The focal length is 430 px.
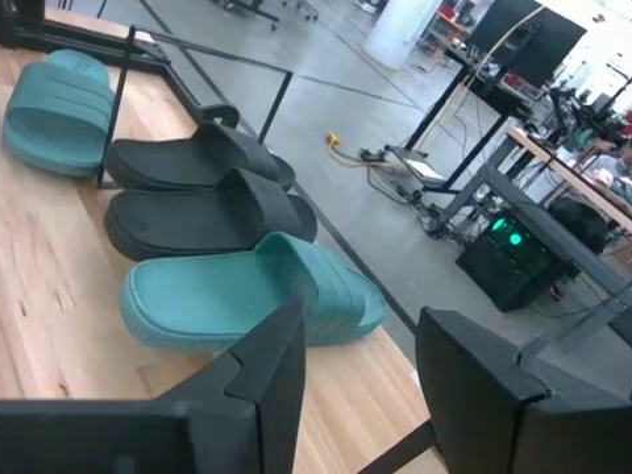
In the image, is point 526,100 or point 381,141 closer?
point 526,100

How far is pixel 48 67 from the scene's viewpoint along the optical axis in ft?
1.603

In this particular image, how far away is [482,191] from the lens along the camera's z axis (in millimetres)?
3206

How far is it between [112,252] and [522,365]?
430 millimetres

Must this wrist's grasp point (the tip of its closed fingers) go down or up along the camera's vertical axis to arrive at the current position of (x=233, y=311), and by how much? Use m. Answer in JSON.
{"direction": "down", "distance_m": 0.043}

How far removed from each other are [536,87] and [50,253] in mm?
3210

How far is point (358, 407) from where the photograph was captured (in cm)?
38.2

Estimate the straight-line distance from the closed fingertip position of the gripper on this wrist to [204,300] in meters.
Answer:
0.260

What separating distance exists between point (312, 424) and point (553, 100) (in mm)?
3188

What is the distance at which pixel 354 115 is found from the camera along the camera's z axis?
13.478ft

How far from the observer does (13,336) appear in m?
0.322

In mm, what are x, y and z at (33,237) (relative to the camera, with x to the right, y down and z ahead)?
(-261, 1, 395)

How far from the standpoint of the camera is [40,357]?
12.63 inches

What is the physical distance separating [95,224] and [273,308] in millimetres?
213

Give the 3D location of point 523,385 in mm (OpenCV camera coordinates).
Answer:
(31, 22, 63)

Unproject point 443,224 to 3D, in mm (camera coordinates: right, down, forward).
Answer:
(919, -90, 3087)

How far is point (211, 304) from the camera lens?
347 mm

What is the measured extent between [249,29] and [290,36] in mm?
696

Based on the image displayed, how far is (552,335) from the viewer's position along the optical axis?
277.5 cm

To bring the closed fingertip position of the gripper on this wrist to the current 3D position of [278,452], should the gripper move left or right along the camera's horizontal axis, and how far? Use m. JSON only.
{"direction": "left", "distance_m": 0.018}

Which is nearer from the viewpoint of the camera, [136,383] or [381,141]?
[136,383]

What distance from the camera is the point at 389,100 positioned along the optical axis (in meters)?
5.028

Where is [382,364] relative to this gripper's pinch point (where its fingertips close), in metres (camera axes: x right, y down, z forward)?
(0.057, 0.111, 0.330)

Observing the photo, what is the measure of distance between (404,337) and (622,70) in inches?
104.00

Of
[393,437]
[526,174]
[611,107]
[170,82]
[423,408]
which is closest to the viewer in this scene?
[393,437]

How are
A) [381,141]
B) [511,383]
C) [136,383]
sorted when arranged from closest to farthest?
[511,383] → [136,383] → [381,141]

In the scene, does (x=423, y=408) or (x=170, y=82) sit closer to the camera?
(x=423, y=408)
